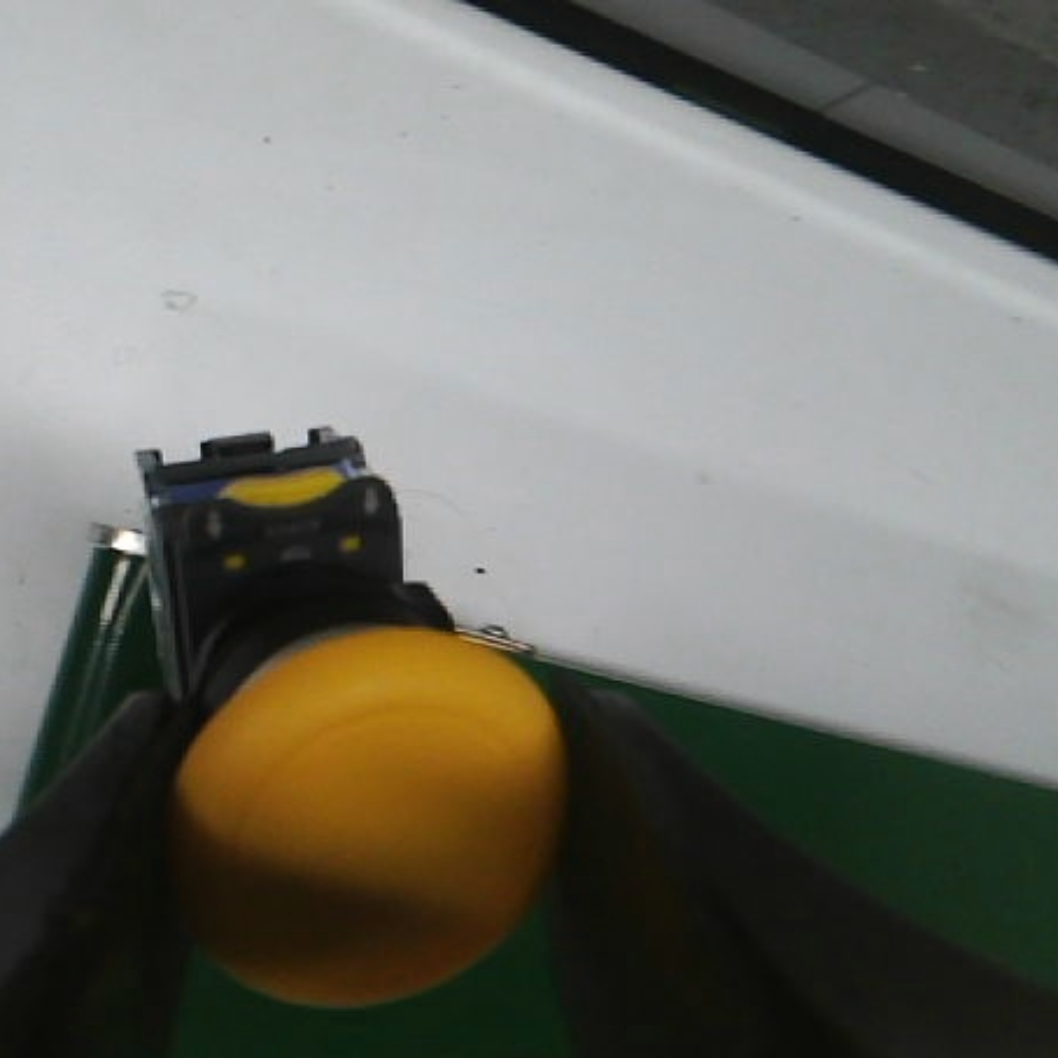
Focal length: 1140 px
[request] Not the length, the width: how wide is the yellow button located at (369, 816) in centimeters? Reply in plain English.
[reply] Best guess: 3.7 cm.
